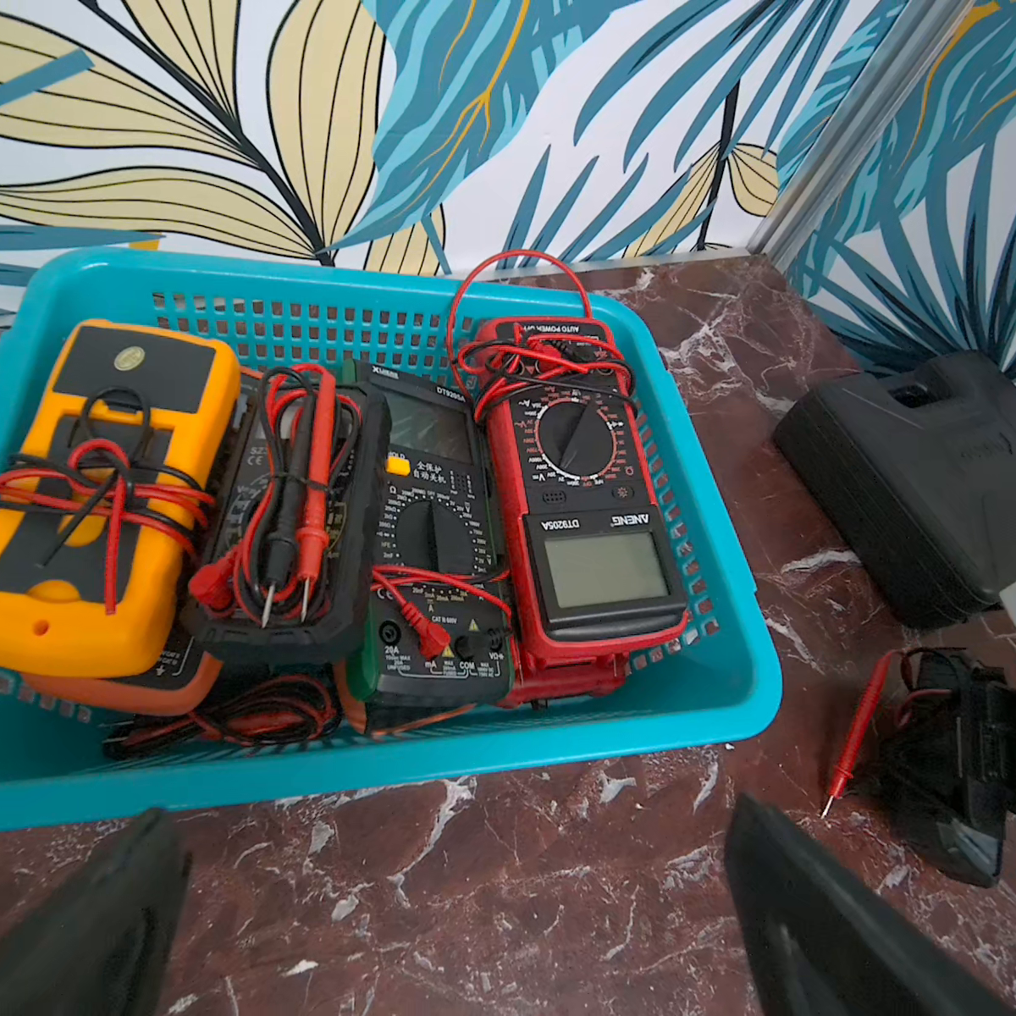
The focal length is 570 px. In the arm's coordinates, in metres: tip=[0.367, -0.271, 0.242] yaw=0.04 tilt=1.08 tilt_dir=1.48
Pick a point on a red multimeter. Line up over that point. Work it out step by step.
Red multimeter: at (588, 493)
Going straight down, the gripper lands at: (343, 885)
Error right in the image: about 0.106 m
Error up in the image: about 0.166 m
Image right, in the arm's axes = (cos(yaw), sin(yaw)) = (cos(0.04), sin(0.04)) = (0.999, 0.040)
Image up, in the arm's axes = (-sin(yaw), cos(yaw)) = (-0.040, 0.999)
Move = error right * image right + error up * image up = 0.106 * (0.999, 0.040) + 0.166 * (-0.040, 0.999) = (0.099, 0.170) m
Target = tip + move = (0.367, -0.271) + (0.099, 0.170) = (0.466, -0.101) m
Length of the move = sqrt(0.099^2 + 0.170^2) = 0.197 m
Lined up before moving (within 0.02 m)? 0.197 >= 0.02, so no
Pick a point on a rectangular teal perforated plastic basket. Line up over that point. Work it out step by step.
Rectangular teal perforated plastic basket: at (350, 775)
Going straight down, the gripper lands at: (343, 885)
Error right in the image: about -0.009 m
Error up in the image: about 0.027 m
Image right, in the arm's axes = (cos(yaw), sin(yaw)) = (cos(0.04), sin(0.04)) = (0.999, 0.040)
Image up, in the arm's axes = (-sin(yaw), cos(yaw)) = (-0.040, 0.999)
Move = error right * image right + error up * image up = -0.009 * (0.999, 0.040) + 0.027 * (-0.040, 0.999) = (-0.010, 0.027) m
Target = tip + move = (0.367, -0.271) + (-0.010, 0.027) = (0.357, -0.244) m
Length of the move = sqrt((-0.010)^2 + 0.027^2) = 0.029 m
Lined up before moving (within 0.02 m)? 0.029 >= 0.02, so no
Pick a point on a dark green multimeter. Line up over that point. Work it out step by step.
Dark green multimeter: at (437, 545)
Going straight down, the gripper lands at: (343, 885)
Error right in the image: about 0.023 m
Error up in the image: about 0.127 m
Image right, in the arm's axes = (cos(yaw), sin(yaw)) = (cos(0.04), sin(0.04)) = (0.999, 0.040)
Image up, in the arm's axes = (-sin(yaw), cos(yaw)) = (-0.040, 0.999)
Move = error right * image right + error up * image up = 0.023 * (0.999, 0.040) + 0.127 * (-0.040, 0.999) = (0.018, 0.128) m
Target = tip + move = (0.367, -0.271) + (0.018, 0.128) = (0.385, -0.143) m
Length of the move = sqrt(0.018^2 + 0.128^2) = 0.129 m
Lined up before moving (within 0.02 m)? 0.129 >= 0.02, so no
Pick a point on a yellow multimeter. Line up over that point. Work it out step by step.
Yellow multimeter: at (93, 500)
Going straight down, the gripper lands at: (343, 885)
Error right in the image: about -0.110 m
Error up in the image: about 0.102 m
Image right, in the arm's axes = (cos(yaw), sin(yaw)) = (cos(0.04), sin(0.04)) = (0.999, 0.040)
Image up, in the arm's axes = (-sin(yaw), cos(yaw)) = (-0.040, 0.999)
Move = error right * image right + error up * image up = -0.110 * (0.999, 0.040) + 0.102 * (-0.040, 0.999) = (-0.114, 0.097) m
Target = tip + move = (0.367, -0.271) + (-0.114, 0.097) = (0.253, -0.174) m
Length of the move = sqrt((-0.114)^2 + 0.097^2) = 0.150 m
Lined up before moving (within 0.02 m)? 0.150 >= 0.02, so no
